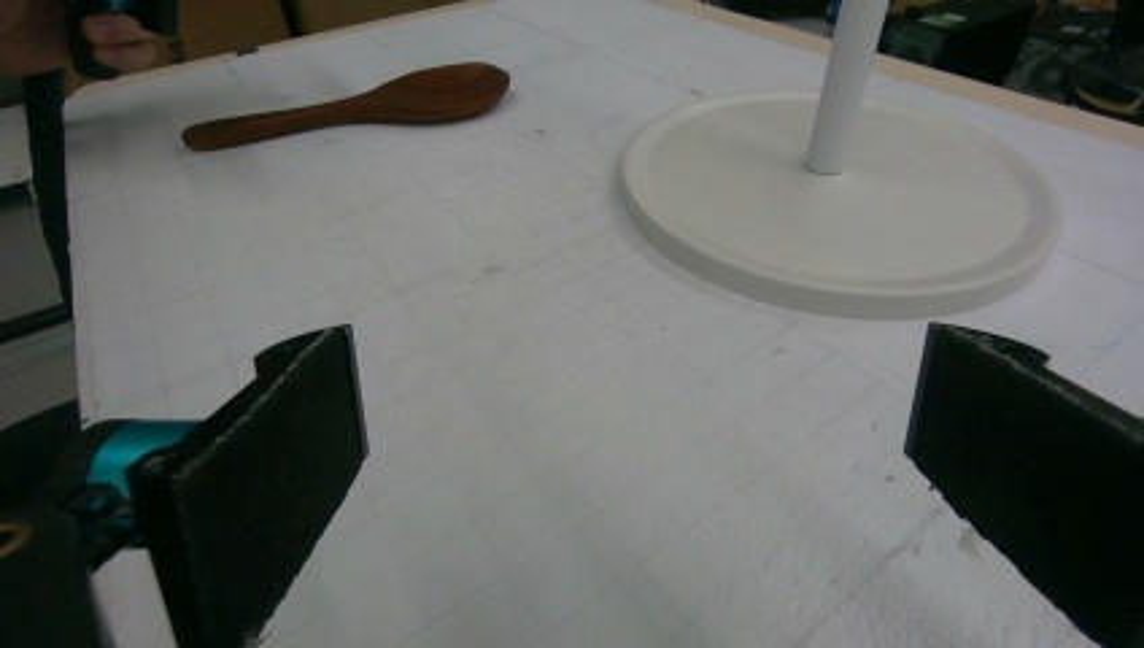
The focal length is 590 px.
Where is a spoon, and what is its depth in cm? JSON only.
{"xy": [451, 93], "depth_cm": 39.7}
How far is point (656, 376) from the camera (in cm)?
21.5
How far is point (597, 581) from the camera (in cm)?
16.0
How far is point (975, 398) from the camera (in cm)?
7.6
